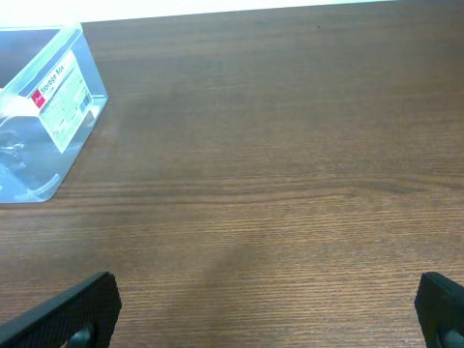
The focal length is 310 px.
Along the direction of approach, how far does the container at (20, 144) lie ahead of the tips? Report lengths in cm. 15.4 cm.
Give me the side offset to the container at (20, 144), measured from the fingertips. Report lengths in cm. Left: 18.9 cm.
